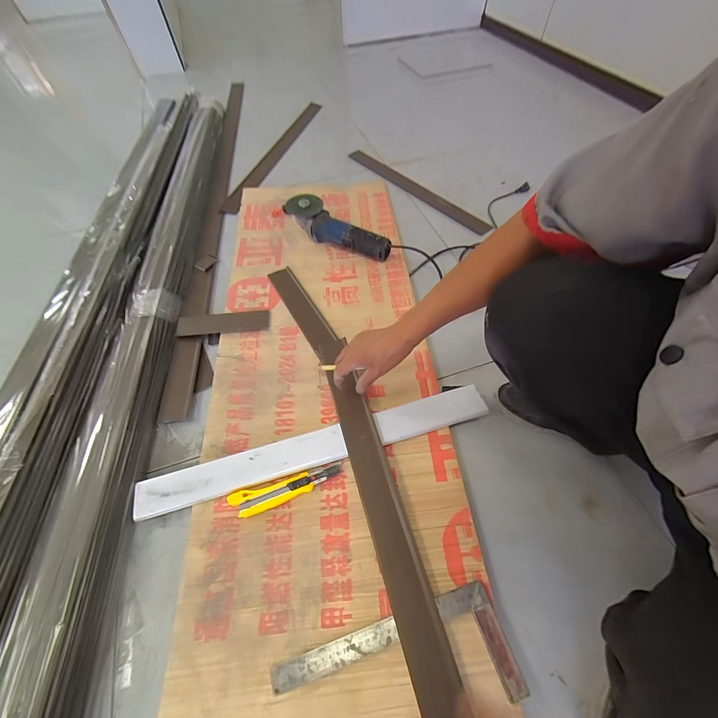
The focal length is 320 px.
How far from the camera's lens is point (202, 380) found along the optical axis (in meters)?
0.693

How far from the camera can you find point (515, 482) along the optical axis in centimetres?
54.2

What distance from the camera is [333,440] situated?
57.6cm

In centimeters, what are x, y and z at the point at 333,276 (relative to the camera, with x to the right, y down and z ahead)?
(-6.6, -21.4, 84.2)

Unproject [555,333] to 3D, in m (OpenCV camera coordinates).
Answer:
(0.178, -0.023, 0.292)

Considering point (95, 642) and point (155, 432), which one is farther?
point (155, 432)

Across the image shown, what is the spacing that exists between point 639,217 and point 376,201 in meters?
0.927

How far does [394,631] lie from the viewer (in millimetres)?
438

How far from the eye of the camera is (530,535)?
0.492 meters

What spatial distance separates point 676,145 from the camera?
0.643ft

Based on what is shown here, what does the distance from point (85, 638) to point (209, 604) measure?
0.552 ft

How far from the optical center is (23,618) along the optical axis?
44.3 centimetres

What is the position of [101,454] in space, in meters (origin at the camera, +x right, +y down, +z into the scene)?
(-0.451, 0.168, 0.567)

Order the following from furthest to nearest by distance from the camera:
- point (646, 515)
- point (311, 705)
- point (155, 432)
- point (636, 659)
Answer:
point (155, 432) → point (646, 515) → point (311, 705) → point (636, 659)

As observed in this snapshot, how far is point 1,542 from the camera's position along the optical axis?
0.502 meters

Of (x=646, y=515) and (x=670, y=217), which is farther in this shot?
(x=646, y=515)

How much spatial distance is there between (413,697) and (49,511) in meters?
0.619

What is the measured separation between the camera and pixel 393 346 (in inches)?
18.82

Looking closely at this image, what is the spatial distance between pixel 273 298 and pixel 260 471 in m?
0.422

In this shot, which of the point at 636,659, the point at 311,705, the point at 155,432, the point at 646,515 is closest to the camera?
the point at 636,659

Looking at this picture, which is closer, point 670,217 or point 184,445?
point 670,217

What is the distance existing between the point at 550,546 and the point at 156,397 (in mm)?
741

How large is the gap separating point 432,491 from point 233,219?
0.964 meters
